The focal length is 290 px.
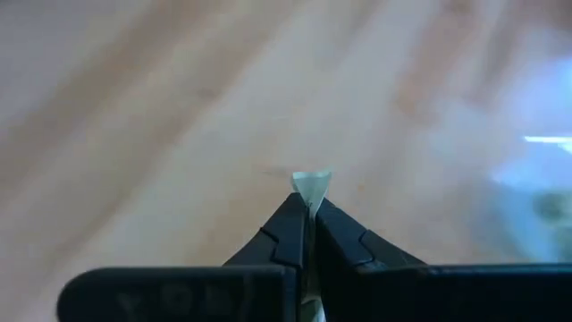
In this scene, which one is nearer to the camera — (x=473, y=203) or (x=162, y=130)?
(x=162, y=130)

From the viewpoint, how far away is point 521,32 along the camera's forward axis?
0.272m

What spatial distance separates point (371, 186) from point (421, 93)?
8.9 cm

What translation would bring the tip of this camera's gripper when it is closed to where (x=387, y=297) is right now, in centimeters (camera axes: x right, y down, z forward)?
(0.6, 0.5, -6.1)

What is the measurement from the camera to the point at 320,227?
8.6 centimetres

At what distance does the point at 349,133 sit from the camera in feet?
0.622

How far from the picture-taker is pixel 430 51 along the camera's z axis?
234mm

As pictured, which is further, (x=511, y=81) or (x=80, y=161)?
(x=511, y=81)

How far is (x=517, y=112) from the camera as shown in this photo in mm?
233

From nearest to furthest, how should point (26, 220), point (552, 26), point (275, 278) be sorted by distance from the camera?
point (275, 278)
point (26, 220)
point (552, 26)

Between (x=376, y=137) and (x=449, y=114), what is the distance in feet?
0.222

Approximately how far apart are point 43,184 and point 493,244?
0.850ft

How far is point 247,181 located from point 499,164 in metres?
0.183

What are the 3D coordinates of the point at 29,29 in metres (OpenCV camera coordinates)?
(-0.145, -0.073, 0.164)

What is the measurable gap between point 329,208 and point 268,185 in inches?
3.03

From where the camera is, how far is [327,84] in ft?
0.652

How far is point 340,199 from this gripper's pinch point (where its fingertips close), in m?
0.068

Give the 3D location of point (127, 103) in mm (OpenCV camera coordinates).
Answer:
(-89, -31, 163)

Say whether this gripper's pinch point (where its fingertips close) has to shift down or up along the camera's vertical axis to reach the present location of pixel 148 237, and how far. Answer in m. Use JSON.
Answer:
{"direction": "down", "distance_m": 0.020}

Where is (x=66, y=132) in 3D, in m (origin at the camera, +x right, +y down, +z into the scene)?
(-0.114, -0.014, 0.150)

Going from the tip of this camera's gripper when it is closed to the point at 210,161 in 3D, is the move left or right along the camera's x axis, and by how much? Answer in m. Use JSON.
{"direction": "left", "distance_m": 0.052}

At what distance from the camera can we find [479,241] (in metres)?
0.185

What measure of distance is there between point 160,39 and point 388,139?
0.524ft

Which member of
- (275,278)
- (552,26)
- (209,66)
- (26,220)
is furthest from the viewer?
(552,26)

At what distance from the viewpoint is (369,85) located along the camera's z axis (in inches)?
8.17

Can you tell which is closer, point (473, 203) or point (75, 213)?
point (75, 213)

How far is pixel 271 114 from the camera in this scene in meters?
0.181
